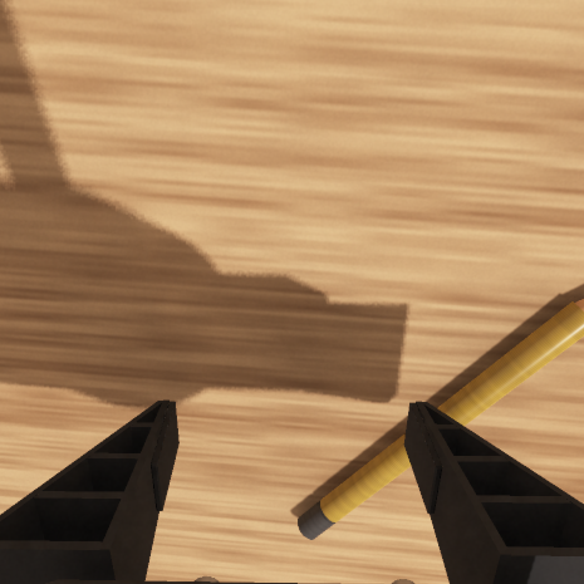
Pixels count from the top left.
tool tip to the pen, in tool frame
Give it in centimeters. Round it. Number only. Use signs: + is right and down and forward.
(+5, +0, +1)
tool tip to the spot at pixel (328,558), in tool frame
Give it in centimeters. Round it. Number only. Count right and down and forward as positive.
(+2, +8, +2)
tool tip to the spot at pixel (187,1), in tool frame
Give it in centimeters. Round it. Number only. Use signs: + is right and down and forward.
(-3, -11, +2)
